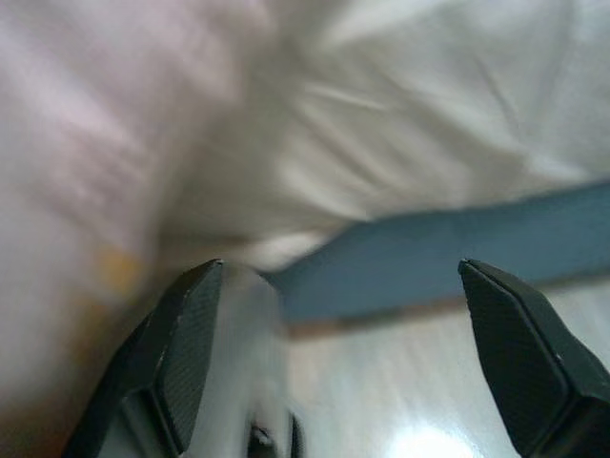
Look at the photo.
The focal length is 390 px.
(1) What's the distance to the point at (161, 318) from the camera position? Reply in plain English.
Solution: I'd estimate 0.079 m.
(2) What's the distance to the point at (218, 283) from the camera position? Reply in plain English.
Solution: 0.108 m from the camera.
(3) Could you estimate how far the point at (291, 228) is from the camera? Reply in plain English.
Solution: Roughly 0.266 m from the viewpoint.
(4) camera-to-point at (319, 186) minus camera-to-point at (439, 51)? Reply in plain English.
Solution: About 0.049 m further away.
